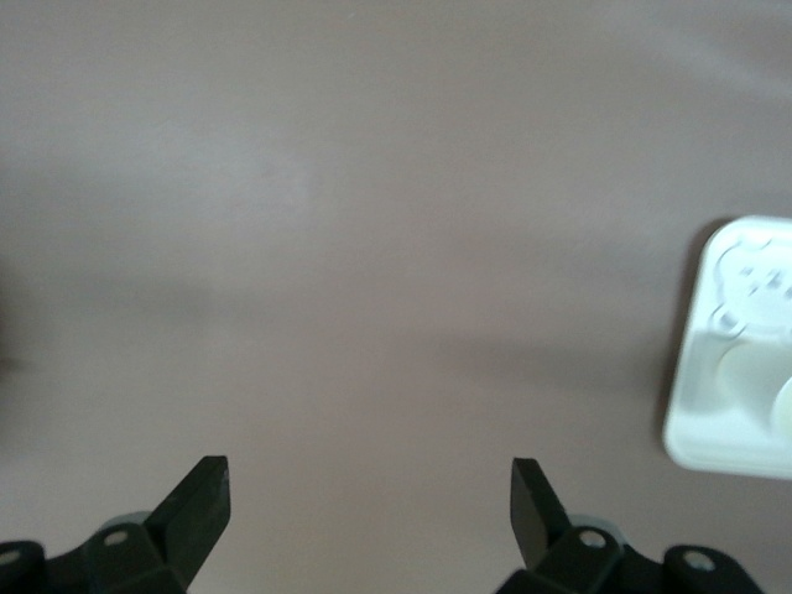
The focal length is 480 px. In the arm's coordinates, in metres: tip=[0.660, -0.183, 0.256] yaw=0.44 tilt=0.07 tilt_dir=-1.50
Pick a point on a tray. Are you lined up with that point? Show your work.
Tray: pixel (729, 446)
Going straight down, the gripper lands at: (395, 328)
Offset right in the picture ≈ 0.298 m
Offset up in the picture ≈ -0.113 m
Picture right, in the arm's axes = (cos(yaw), sin(yaw)) = (cos(0.44), sin(0.44)) = (0.905, 0.426)
Picture up, in the arm's axes = (-sin(yaw), cos(yaw)) = (-0.426, 0.905)
Move = offset right × picture right + offset up × picture up = 0.298 × (0.905, 0.426) + (-0.113) × (-0.426, 0.905) = (0.318, 0.025) m
New position = tip + move = (0.660, -0.183) + (0.318, 0.025) = (0.978, -0.158) m
Distance to move = √(0.318² + 0.025²) = 0.319 m
Lined up (within 0.02 m)? 0.319 ≥ 0.02, so no
